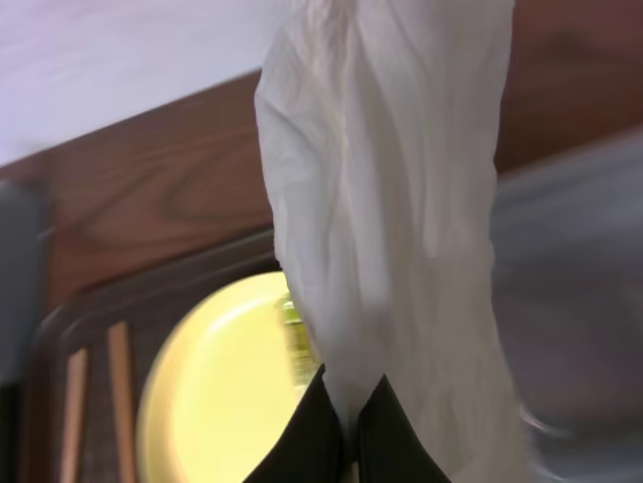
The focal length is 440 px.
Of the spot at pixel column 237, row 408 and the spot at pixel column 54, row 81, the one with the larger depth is the spot at pixel column 54, row 81.
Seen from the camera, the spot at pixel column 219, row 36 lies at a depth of 34.8 centimeters.
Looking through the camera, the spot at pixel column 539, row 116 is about 29.9 centimeters away.
